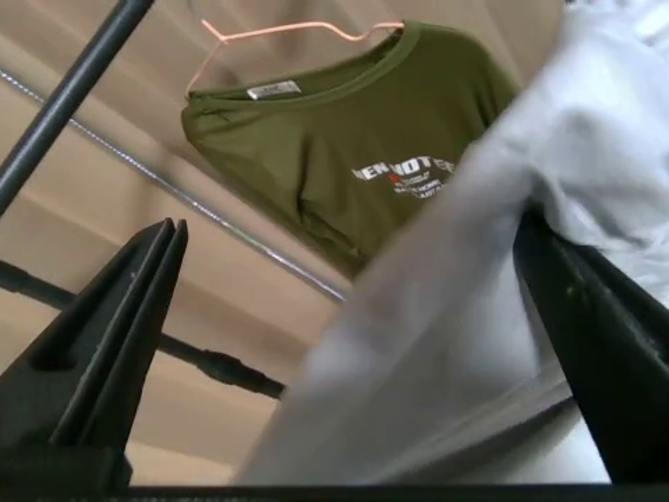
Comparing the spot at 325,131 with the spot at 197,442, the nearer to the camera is the spot at 325,131.
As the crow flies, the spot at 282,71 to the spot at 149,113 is 23.3 centimetres.
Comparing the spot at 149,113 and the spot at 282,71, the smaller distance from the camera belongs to the spot at 149,113.
